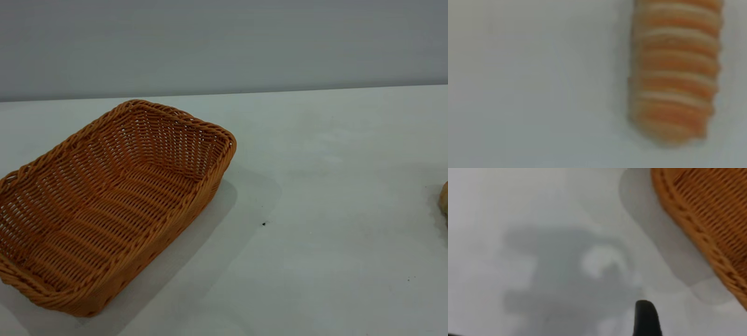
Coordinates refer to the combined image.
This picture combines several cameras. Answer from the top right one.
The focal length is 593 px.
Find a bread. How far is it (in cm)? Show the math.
Location: (676, 43)
Edges: (631, 40), (720, 45)
Size in the image = sqrt((720 - 631)^2 + (45 - 40)^2) = 89 px
Physical size ≈ 6.1 cm
Depth = focal length * physical size / size in the image = 593 * 6.1 / 89 = 40.6 cm
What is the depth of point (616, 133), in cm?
41.9
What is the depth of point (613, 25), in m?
0.438
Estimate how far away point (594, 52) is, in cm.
43.3
